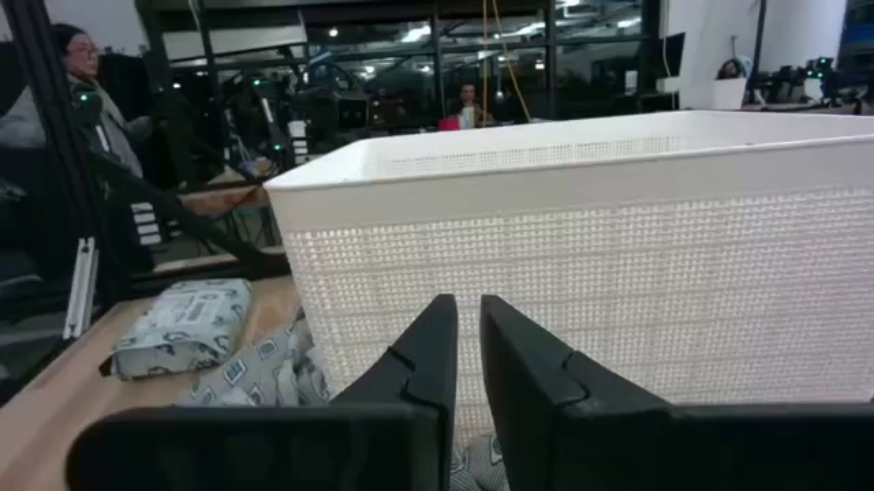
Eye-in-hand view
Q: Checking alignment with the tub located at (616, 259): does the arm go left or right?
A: right
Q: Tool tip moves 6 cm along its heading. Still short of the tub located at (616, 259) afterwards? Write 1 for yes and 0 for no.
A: 1
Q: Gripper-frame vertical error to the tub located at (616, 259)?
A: down 3.5 cm
